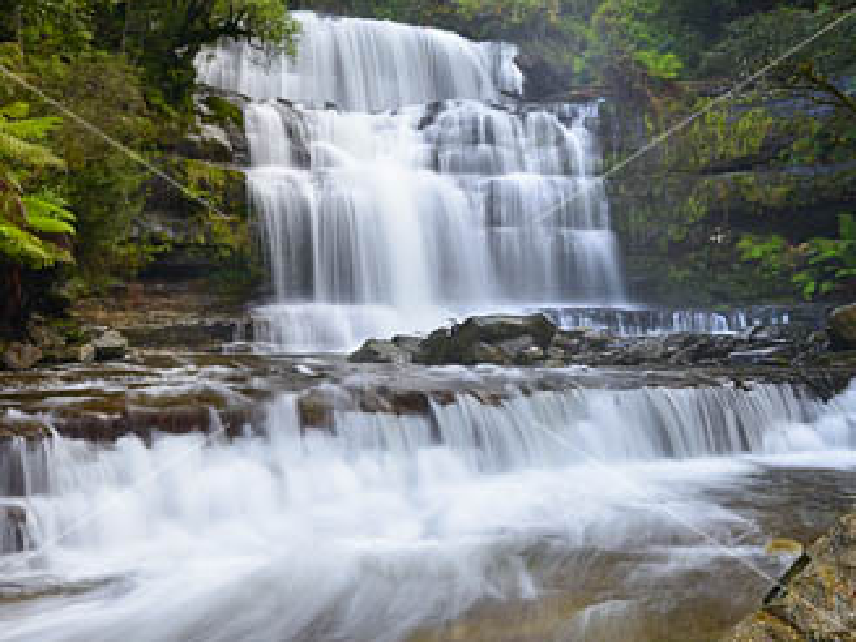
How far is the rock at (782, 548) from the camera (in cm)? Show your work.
Edges: (764, 545), (804, 548)
True size ≈ 23.9 cm
Size in pixels = √((804 − 764)² + (548 − 545)²) = 40 px
Focal length ≈ 750 px
Depth = focal length × true size ÷ size in pixels = 750 × 23.9 ÷ 40 = 448.1 cm
